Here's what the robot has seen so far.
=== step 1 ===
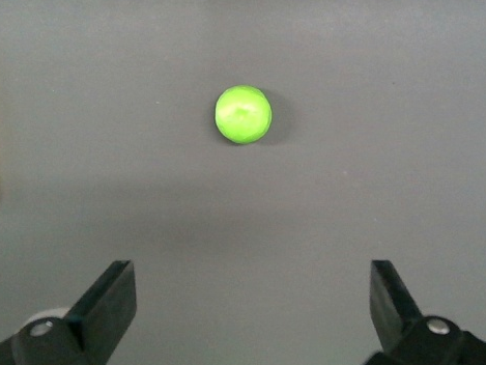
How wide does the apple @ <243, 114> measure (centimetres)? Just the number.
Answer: 7.5
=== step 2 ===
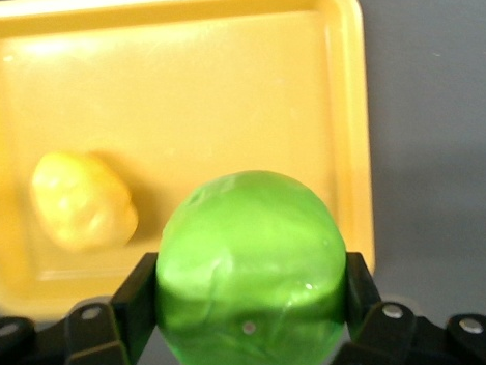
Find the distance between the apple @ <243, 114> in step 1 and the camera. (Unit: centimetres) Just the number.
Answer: 51.4
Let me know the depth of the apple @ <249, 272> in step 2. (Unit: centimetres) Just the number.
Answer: 12.0
